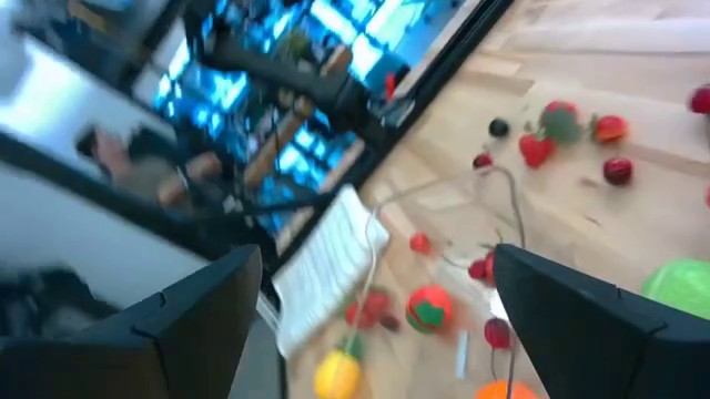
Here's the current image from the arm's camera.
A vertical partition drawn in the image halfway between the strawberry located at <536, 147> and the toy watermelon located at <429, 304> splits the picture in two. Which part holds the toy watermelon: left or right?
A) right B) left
B
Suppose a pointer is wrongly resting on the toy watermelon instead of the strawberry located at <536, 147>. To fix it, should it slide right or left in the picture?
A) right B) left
A
